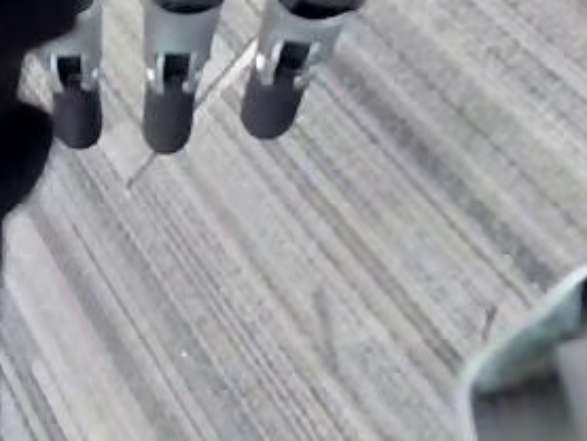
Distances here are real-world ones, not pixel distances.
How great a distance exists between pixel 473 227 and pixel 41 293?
14.39 inches

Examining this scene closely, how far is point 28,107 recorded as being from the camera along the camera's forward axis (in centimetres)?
5.9

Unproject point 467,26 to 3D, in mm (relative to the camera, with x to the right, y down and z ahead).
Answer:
(97, -113, 400)

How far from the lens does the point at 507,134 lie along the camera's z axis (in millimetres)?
395

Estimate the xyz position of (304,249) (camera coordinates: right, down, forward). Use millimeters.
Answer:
(6, 19, 448)

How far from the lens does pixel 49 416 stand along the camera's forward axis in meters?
0.55

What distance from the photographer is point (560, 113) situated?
0.39 meters

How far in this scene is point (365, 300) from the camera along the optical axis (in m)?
0.43

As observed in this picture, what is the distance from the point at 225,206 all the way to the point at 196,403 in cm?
15.2

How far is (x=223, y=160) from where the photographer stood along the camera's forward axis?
1.541 ft

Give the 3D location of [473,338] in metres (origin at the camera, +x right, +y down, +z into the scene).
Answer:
(0.100, 0.067, 0.407)

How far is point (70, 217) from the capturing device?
0.54 metres

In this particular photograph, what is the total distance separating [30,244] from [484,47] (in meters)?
0.40

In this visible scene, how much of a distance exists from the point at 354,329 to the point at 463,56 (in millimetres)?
179

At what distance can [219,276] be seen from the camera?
18.71 inches

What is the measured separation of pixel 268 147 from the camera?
17.92 inches
